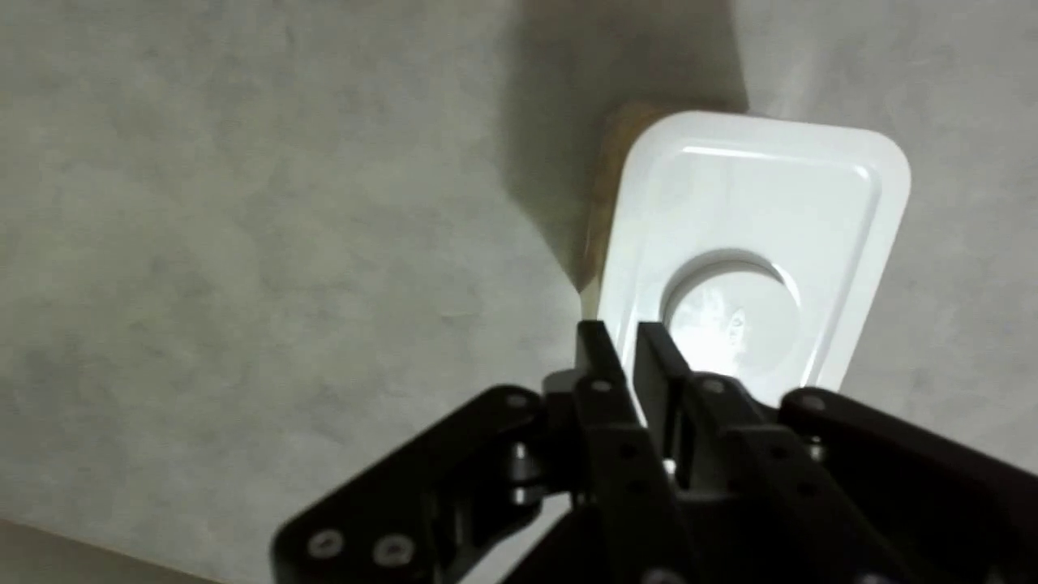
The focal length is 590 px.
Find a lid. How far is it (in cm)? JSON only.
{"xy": [786, 212], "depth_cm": 22.1}
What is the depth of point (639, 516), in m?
0.081
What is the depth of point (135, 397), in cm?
48.3
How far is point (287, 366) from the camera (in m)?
0.462
